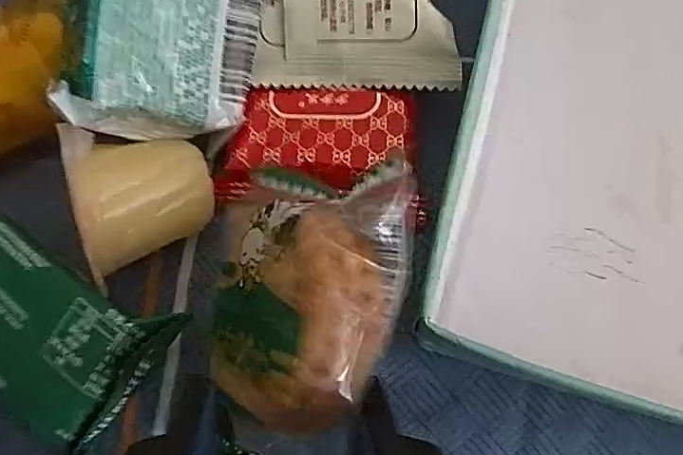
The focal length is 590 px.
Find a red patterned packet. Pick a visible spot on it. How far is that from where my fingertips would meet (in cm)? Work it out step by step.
Where the fingertips would meet: pixel (279, 398), depth ≈ 12.9 cm
Red patterned packet: pixel (323, 139), depth ≈ 15.9 cm
Ahead = object depth − fingertip depth = 15.9 − 12.9 = 3.0 cm
Right of the fingertips ≈ 1.2 cm
Down from the fingertips ≈ -6.3 cm
Straight-line distance = √(ahead² + right² + down²) = √(3.0² + 1.2² + (-6.3)²) = 7.1 cm
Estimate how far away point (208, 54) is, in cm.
15.0
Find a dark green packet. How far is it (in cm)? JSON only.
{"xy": [38, 329], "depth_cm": 14.1}
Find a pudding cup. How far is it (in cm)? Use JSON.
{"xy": [138, 200], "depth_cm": 14.5}
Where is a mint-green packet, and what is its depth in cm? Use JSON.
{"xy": [161, 25], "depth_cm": 13.9}
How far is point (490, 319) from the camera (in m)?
0.143
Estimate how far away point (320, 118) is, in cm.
16.2
